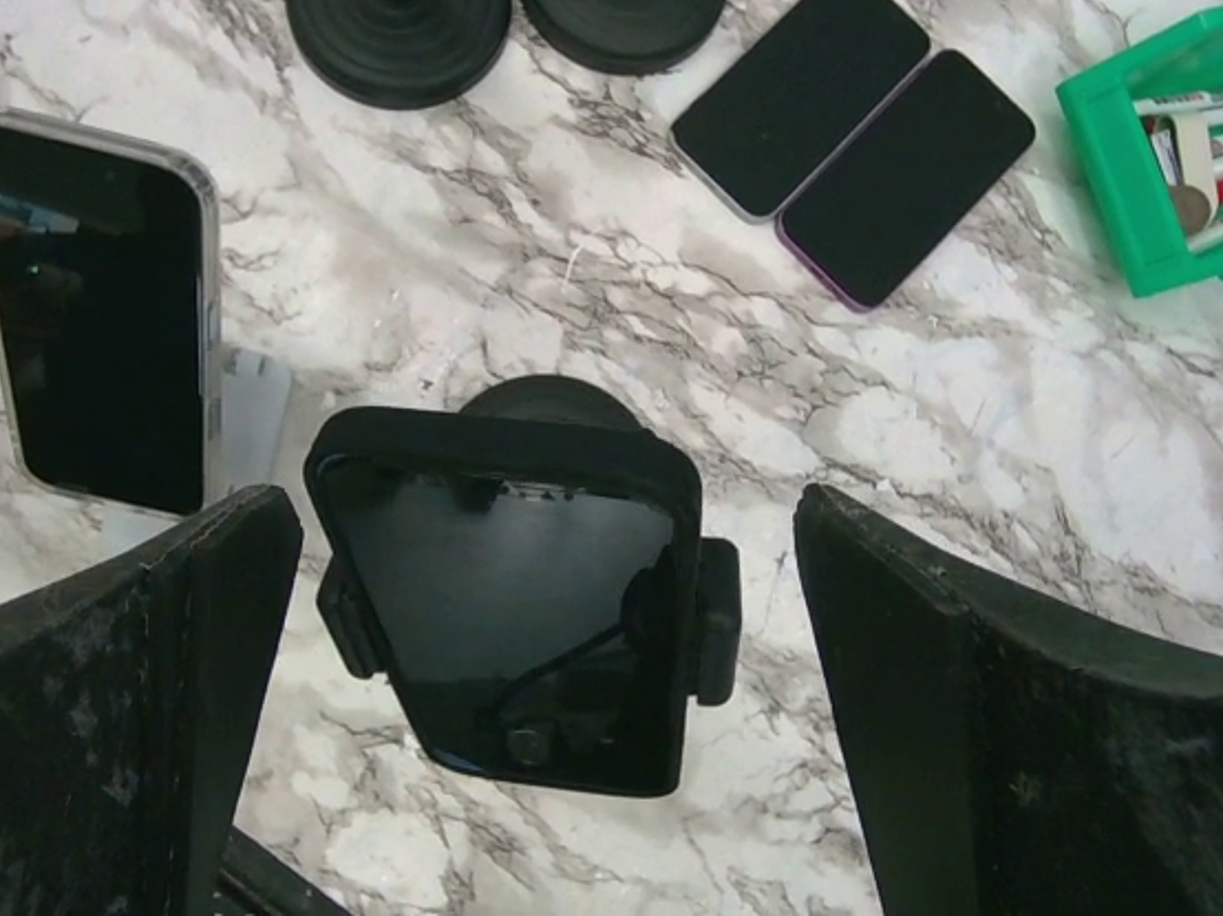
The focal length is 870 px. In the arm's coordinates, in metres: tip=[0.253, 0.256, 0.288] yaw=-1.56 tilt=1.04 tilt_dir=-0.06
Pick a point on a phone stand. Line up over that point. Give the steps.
Phone stand: at (254, 385)
Where the gripper would land: (538, 506)
Gap right in the picture ≈ -0.112 m
Gap up in the picture ≈ 0.067 m
Picture right, in the arm's axes = (cos(yaw), sin(yaw)) = (cos(-1.56), sin(-1.56)) = (0.011, -1.000)
Picture up, in the arm's axes = (-sin(yaw), cos(yaw)) = (1.000, 0.011)
Move = gap right × picture right + gap up × picture up = -0.112 × (0.011, -1.000) + 0.067 × (1.000, 0.011) = (0.066, 0.113) m
Target = tip + move = (0.253, 0.256) + (0.066, 0.113) = (0.319, 0.369) m
Distance to move = √(0.066² + 0.113²) = 0.131 m
Lined up before the move (within 0.02 m)? 0.131 ≥ 0.02, so no
